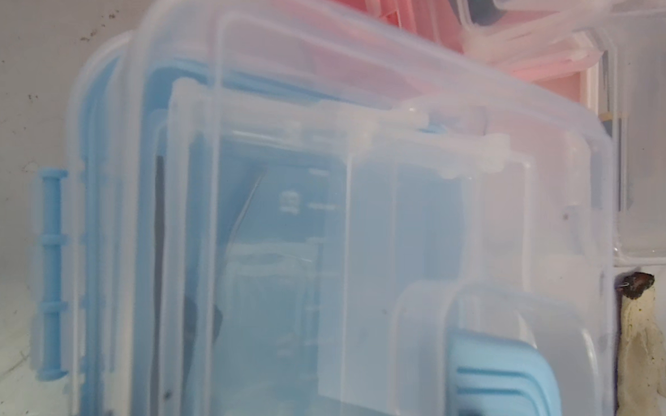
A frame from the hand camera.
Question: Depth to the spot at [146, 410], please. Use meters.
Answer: I'd estimate 0.071 m.

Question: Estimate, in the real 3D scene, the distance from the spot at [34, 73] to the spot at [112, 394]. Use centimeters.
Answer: Close to 13.3 cm.

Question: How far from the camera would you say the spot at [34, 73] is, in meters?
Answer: The depth is 0.138 m.

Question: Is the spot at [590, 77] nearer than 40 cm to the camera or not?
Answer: Yep.

